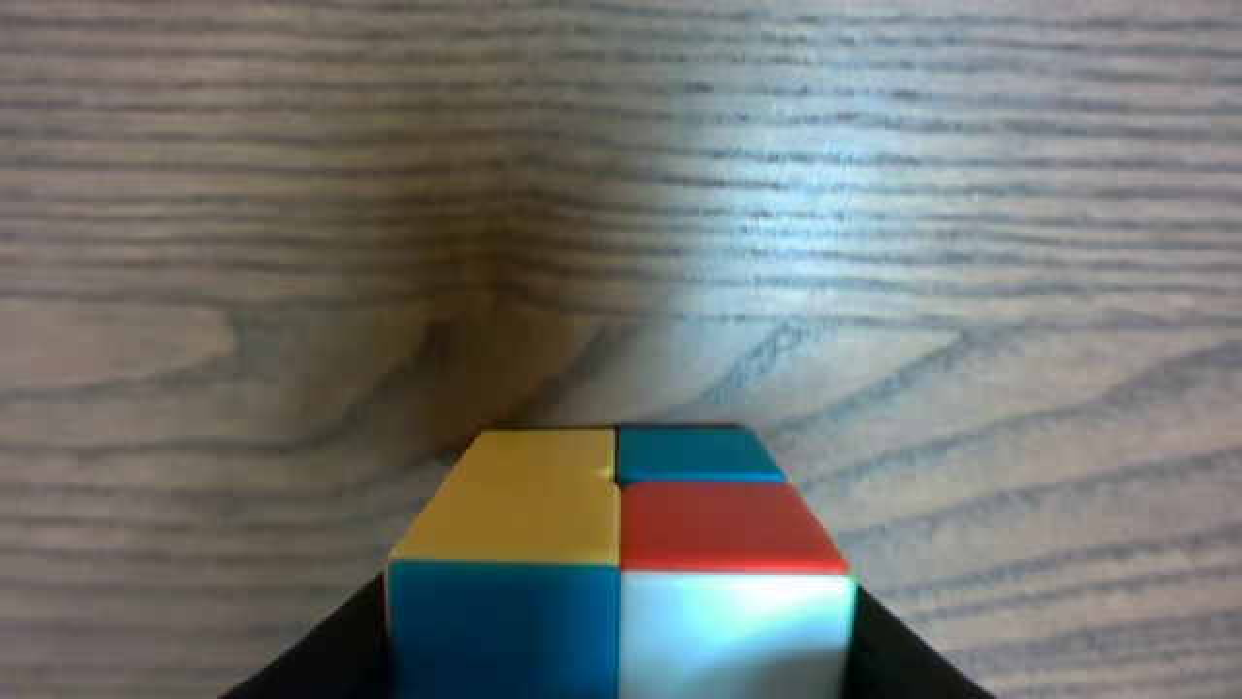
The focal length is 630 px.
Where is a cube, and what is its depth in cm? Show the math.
Position in the image: (740, 585)
Edge pixels: (621, 590), (854, 590)
Apparent size = 854 − 621 = 233 px
Real size ≈ 2.5 cm
Depth = focal length × real size ÷ apparent size = 630 × 2.5 ÷ 233 = 6.8 cm
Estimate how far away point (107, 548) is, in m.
0.120
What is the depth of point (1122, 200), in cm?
11.0
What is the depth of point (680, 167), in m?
0.109
